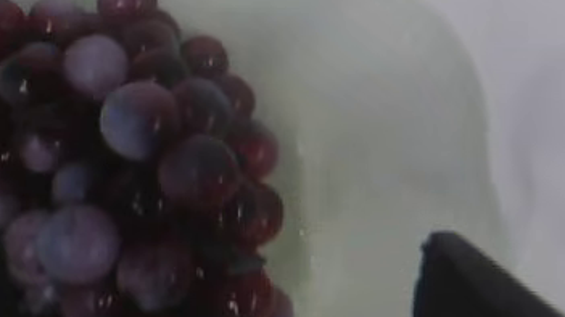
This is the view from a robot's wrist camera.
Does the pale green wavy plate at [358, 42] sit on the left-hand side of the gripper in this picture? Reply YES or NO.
NO.
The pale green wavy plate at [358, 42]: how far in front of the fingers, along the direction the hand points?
0.129 m.
